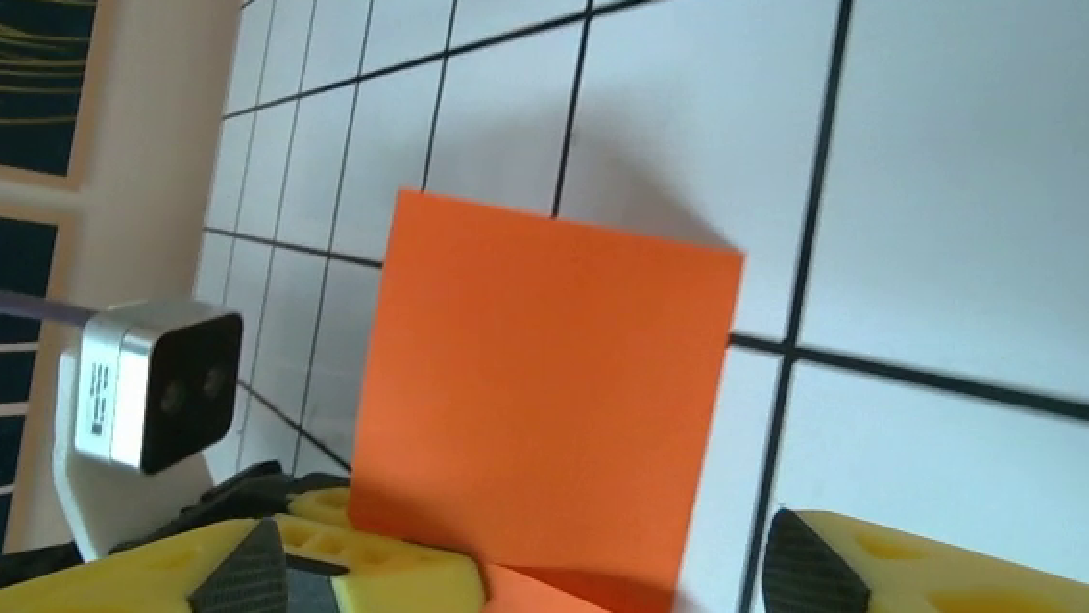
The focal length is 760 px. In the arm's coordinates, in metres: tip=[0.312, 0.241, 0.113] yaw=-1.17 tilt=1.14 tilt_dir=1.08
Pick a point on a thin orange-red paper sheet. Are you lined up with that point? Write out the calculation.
Thin orange-red paper sheet: at (544, 358)
Spot straight below the gripper: (936, 538)
Offset right in the image ≈ -0.076 m
Offset up in the image ≈ 0.046 m
Image right, in the arm's axes = (cos(yaw), sin(yaw)) = (cos(-1.17), sin(-1.17)) = (0.390, -0.921)
Image up, in the arm's axes = (-sin(yaw), cos(yaw)) = (0.921, 0.390)
Move = offset right × image right + offset up × image up = -0.076 × (0.390, -0.921) + 0.046 × (0.921, 0.390) = (0.013, 0.088) m
Goal = tip + move = (0.312, 0.241) + (0.013, 0.088) = (0.325, 0.329) m
Distance to move = √(0.013² + 0.088²) = 0.089 m
Lined up (within 0.02 m)? 0.089 ≥ 0.02, so no
